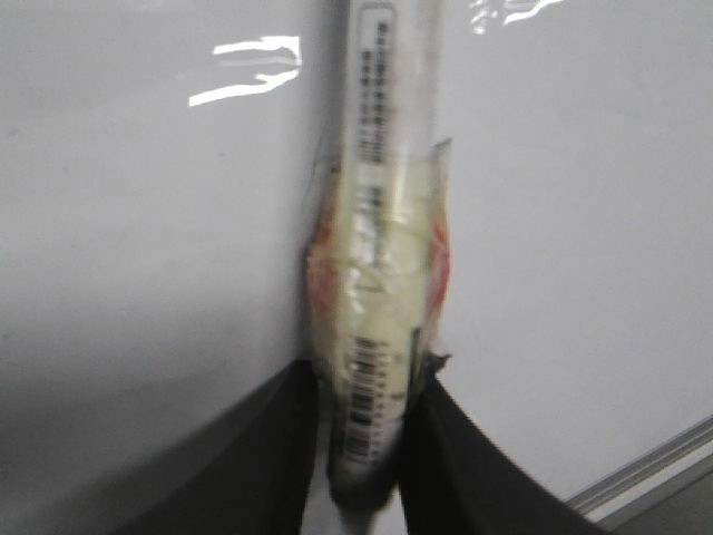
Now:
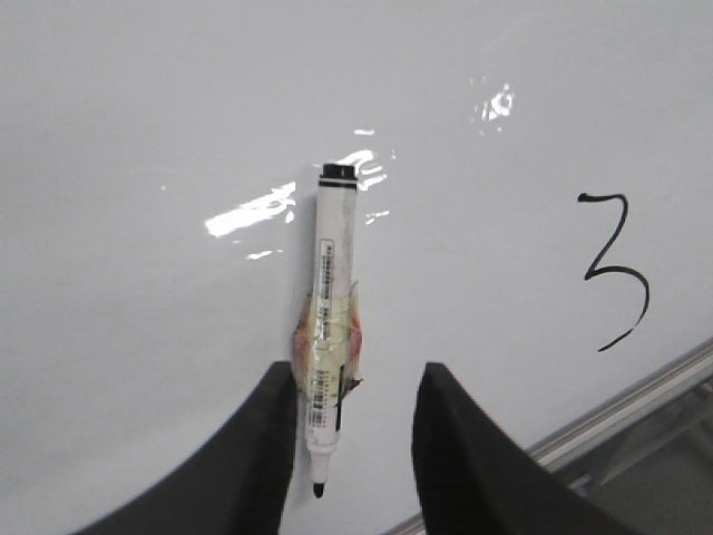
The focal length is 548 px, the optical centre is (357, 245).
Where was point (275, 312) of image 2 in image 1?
[273, 204]
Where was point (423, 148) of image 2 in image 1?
out of view
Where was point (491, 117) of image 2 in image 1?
out of view
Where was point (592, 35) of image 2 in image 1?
out of view
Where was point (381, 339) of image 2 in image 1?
[470, 271]
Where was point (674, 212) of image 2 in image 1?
out of view
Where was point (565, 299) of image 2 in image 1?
out of view
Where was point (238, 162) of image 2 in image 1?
out of view
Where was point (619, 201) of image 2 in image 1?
out of view
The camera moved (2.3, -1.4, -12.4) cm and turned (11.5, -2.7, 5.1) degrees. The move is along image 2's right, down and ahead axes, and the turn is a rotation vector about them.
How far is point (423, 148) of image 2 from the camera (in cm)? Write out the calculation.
Match in image 1: out of view, so can't triangulate
Depth ≈ 24.2 cm
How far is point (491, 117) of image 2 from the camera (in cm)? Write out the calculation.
Match in image 1: out of view, so can't triangulate
Depth ≈ 25.0 cm
